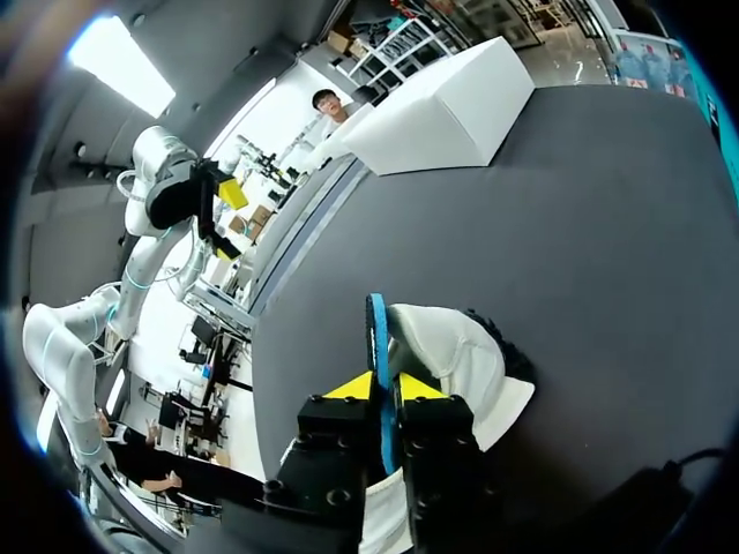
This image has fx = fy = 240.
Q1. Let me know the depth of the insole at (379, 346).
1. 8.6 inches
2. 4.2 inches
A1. 2. 4.2 inches

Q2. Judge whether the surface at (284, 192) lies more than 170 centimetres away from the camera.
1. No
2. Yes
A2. 2. Yes

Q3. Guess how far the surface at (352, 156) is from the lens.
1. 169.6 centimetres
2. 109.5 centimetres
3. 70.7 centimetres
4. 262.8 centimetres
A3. 2. 109.5 centimetres

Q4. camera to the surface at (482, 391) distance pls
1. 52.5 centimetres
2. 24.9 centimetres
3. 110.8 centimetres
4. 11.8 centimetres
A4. 4. 11.8 centimetres

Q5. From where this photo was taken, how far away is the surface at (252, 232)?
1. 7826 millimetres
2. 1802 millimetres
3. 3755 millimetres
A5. 3. 3755 millimetres

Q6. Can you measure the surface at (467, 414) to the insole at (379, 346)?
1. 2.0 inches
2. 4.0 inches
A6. 1. 2.0 inches

